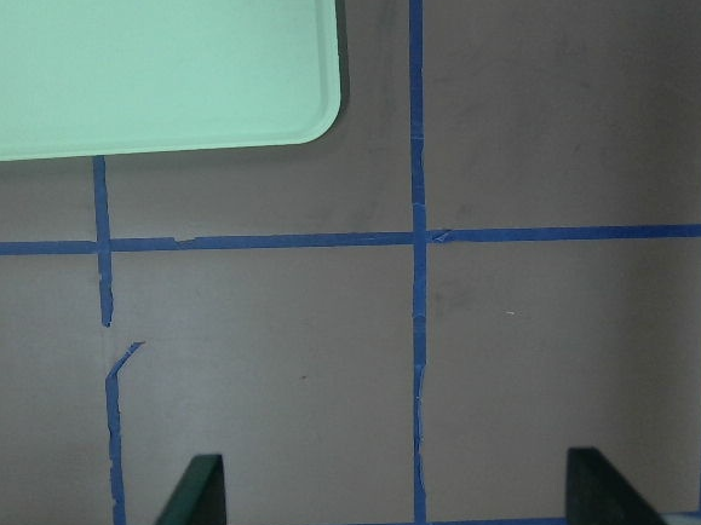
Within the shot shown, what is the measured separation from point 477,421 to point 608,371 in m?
0.113

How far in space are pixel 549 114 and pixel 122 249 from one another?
345 mm

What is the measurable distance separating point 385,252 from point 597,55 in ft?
0.725

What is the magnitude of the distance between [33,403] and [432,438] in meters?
0.320

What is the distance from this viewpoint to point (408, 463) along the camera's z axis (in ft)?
1.498

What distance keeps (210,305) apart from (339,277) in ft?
0.341

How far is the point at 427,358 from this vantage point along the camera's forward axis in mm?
449

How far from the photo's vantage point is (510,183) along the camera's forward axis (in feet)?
1.434

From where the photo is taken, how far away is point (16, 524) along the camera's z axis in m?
0.453

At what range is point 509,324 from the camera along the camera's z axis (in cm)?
44.8

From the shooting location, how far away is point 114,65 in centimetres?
41.8

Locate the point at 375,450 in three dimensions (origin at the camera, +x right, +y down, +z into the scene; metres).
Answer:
(0.021, 0.152, 0.455)

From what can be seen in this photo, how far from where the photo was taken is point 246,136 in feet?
1.399

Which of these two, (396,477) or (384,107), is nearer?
(384,107)

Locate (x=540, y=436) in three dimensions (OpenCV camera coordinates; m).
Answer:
(0.155, 0.141, 0.458)

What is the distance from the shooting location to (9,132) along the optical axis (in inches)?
16.59

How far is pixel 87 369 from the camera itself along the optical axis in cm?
44.3

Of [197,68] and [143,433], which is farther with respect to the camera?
[143,433]

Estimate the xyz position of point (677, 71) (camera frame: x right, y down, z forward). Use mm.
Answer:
(252, -147, 431)

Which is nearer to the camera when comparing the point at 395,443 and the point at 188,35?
the point at 188,35

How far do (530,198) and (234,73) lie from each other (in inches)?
9.71
